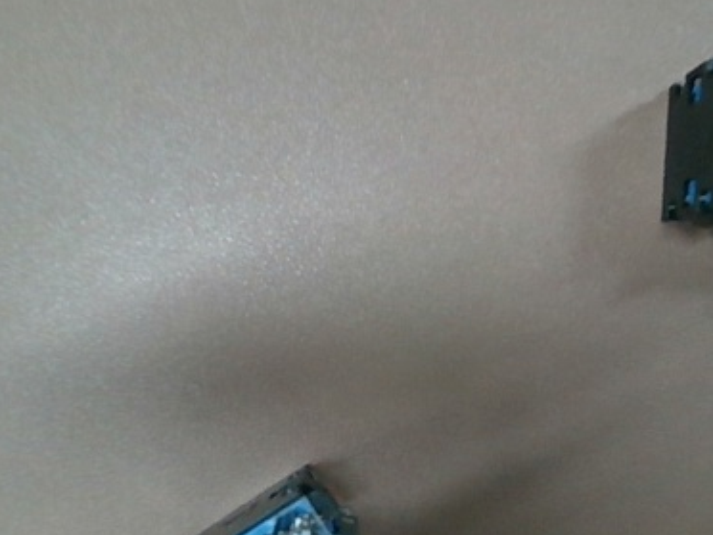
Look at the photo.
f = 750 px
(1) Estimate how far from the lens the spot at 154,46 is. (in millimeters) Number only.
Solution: 164
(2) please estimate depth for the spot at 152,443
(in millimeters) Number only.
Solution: 162
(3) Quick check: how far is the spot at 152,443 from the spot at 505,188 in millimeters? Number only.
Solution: 96
